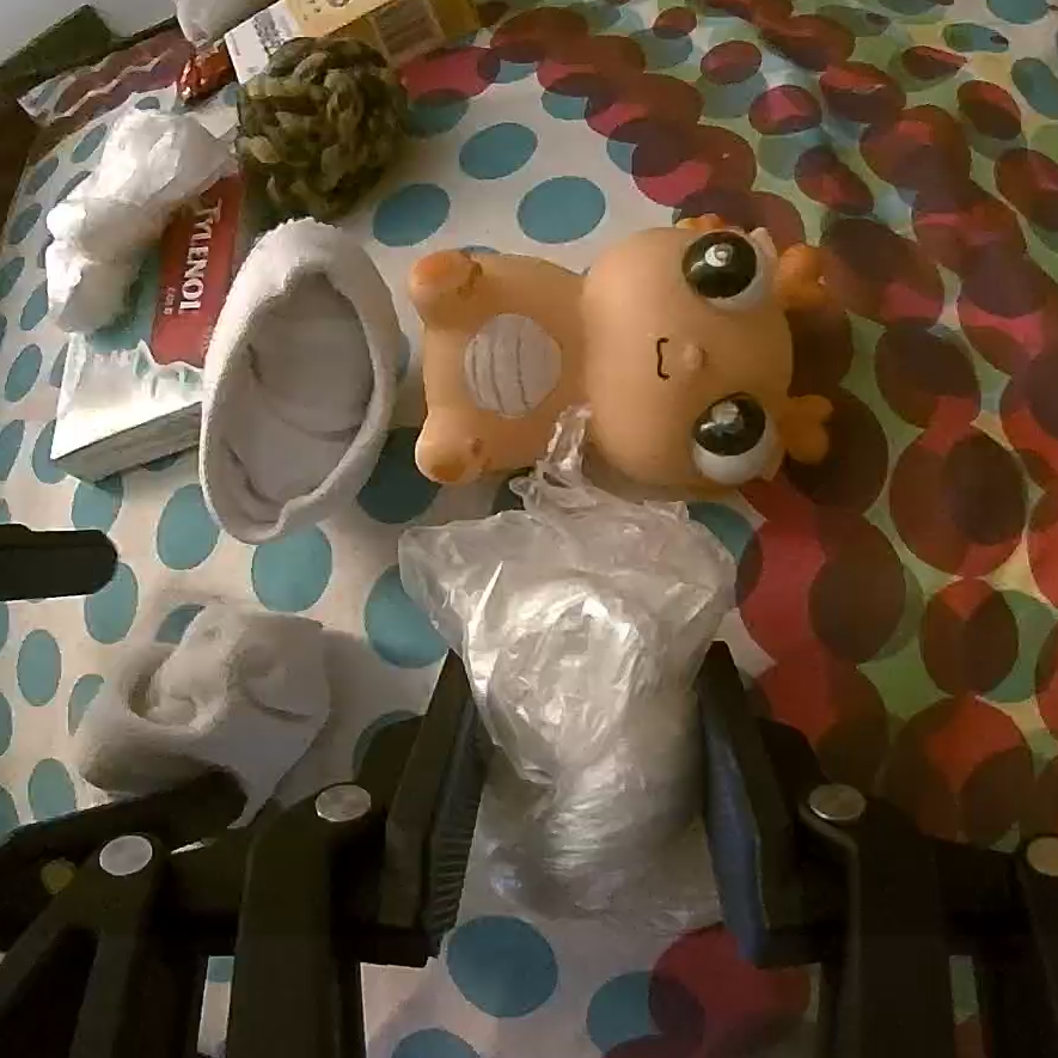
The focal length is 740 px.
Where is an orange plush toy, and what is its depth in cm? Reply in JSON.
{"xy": [673, 335], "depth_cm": 12.3}
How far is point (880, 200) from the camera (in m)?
0.17
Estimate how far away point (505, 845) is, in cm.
10.4
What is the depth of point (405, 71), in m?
0.23
